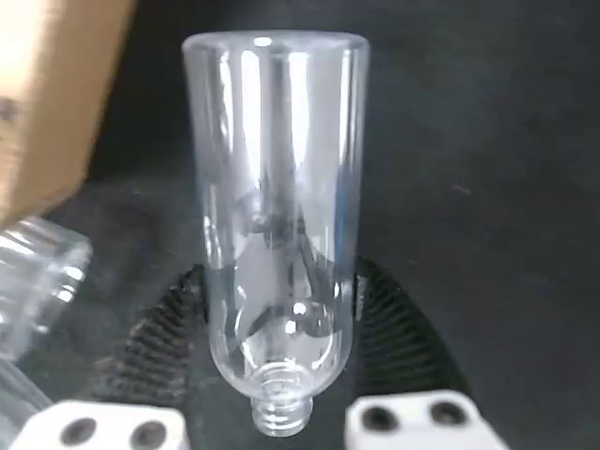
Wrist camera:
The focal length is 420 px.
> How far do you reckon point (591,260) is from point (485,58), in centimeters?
8.4 cm
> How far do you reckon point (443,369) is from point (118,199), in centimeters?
11.2 cm
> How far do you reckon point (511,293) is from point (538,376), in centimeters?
4.3 cm
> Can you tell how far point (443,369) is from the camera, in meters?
0.090 m
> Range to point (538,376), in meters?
0.174 m
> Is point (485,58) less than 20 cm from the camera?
yes
